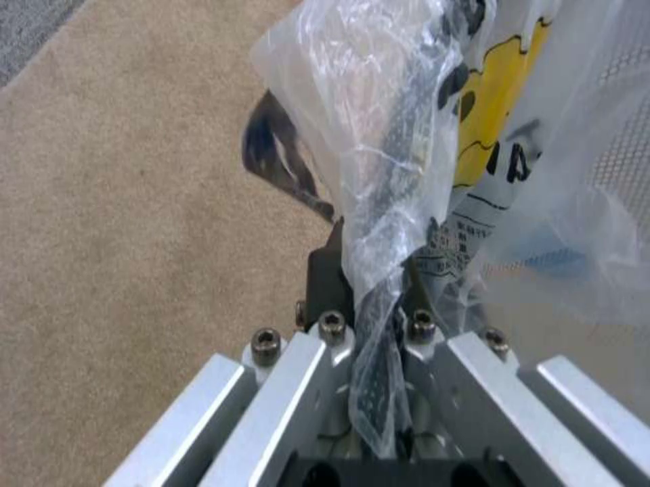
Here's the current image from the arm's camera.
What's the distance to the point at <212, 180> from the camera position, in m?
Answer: 0.487 m
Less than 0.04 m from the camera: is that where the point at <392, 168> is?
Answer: no
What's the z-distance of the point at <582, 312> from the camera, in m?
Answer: 0.211 m
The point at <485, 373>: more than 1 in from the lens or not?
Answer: yes
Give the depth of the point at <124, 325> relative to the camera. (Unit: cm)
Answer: 39.9 cm
